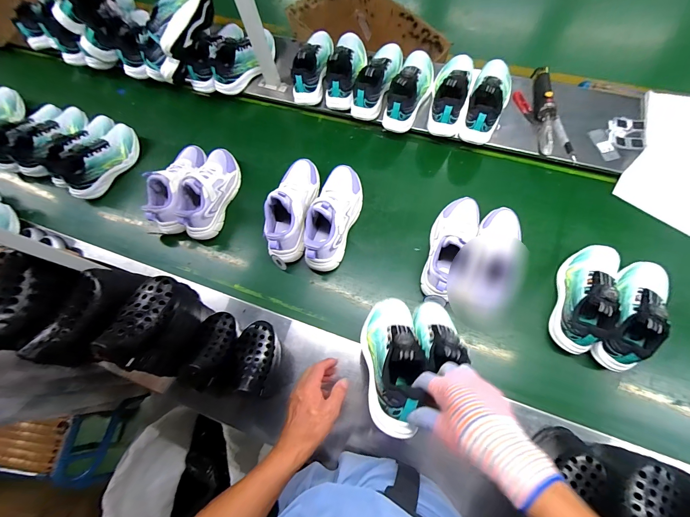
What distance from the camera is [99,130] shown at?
0.89m

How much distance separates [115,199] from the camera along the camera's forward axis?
0.87m

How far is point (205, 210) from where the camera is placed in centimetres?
71.8

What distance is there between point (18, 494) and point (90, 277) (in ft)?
3.83

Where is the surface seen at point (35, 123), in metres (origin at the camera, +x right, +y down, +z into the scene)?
(-0.868, -0.378, 0.850)

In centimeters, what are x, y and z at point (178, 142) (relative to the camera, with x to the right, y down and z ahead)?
(-51.5, -35.9, 93.8)

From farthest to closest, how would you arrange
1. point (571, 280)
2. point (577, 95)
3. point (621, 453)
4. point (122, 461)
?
point (122, 461), point (577, 95), point (571, 280), point (621, 453)

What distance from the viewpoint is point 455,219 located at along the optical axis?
2.191ft

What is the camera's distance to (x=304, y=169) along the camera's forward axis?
0.76m

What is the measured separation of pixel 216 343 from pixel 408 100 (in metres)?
0.68

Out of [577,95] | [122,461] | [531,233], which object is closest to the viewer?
[531,233]

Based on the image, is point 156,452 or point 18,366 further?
point 156,452

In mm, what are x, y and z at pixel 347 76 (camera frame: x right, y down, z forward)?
(8, -477, 795)

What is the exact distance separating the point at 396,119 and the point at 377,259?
1.156 ft

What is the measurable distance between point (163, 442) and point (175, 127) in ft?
3.32

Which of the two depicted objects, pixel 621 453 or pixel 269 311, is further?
pixel 269 311

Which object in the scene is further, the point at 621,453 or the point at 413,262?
the point at 413,262

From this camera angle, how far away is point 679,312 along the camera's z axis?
61.6cm

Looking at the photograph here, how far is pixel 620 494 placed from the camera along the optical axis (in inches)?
15.99

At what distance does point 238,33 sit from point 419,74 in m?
0.57

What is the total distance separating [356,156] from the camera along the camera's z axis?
88.9 centimetres

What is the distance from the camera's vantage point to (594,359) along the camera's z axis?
59.2 centimetres

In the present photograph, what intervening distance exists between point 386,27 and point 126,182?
1333 millimetres
